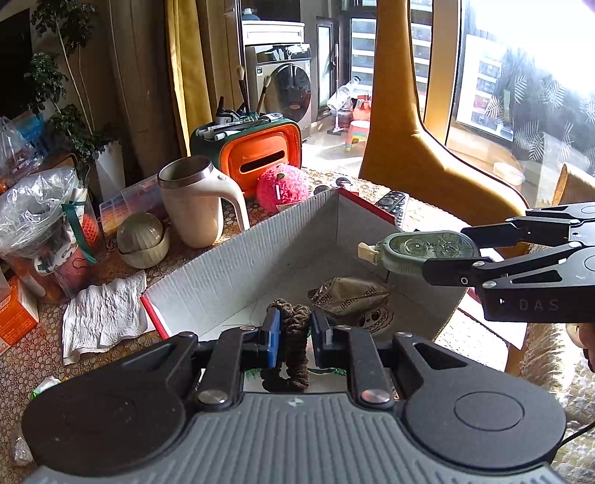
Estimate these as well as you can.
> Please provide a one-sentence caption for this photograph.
Robotic grippers operate over an open cardboard box on a cluttered table in a sunlit room.
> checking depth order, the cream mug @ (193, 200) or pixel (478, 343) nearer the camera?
Pixel (478, 343)
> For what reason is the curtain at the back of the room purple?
The curtain is yellow, not purple.
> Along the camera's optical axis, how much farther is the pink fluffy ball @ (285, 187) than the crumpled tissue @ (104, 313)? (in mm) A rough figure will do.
Around 120 mm
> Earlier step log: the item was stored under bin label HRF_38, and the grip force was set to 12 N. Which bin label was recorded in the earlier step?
The recorded bin label was HRF_38.
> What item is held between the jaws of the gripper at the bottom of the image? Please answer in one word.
Rope
